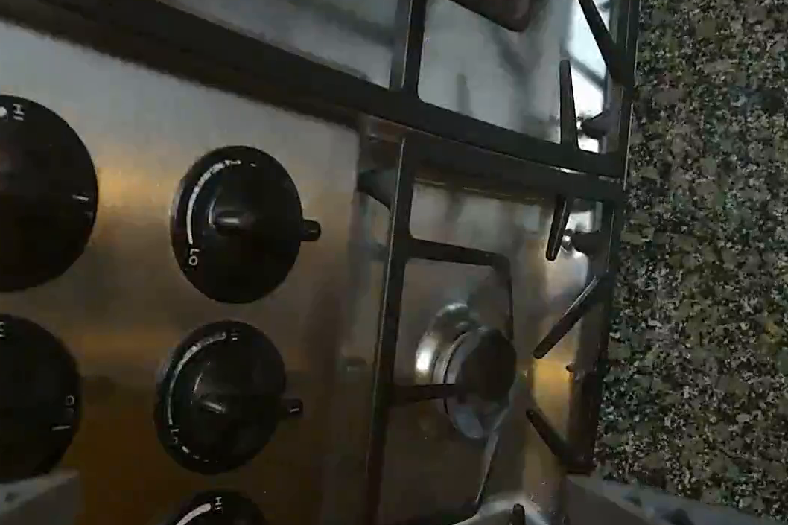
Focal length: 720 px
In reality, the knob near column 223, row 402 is 6.7 centimetres wide.
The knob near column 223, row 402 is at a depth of 30.8 centimetres.
